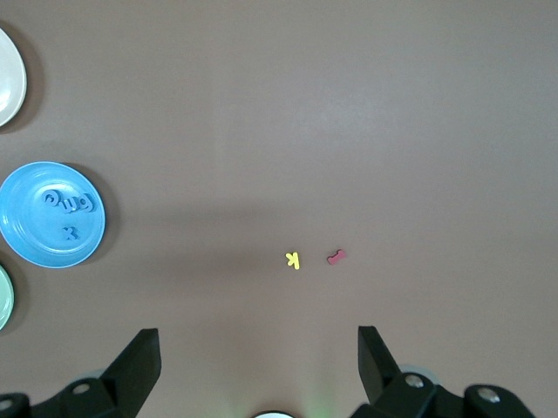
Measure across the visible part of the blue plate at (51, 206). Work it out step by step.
Physical size: about 19.7 cm
Edge pixels: (52, 162), (52, 267)
Apparent size = 267 - 162 = 105 px
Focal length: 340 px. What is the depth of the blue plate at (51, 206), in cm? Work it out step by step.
Distance from the camera = focal length * physical size / apparent size = 340 * 19.7 / 105 = 63.8 cm
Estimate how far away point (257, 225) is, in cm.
63.6
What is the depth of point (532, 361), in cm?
67.3
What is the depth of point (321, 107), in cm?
59.9
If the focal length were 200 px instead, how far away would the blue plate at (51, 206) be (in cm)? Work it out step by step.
Distance from the camera = focal length * physical size / apparent size = 200 * 19.7 / 105 = 37.5 cm
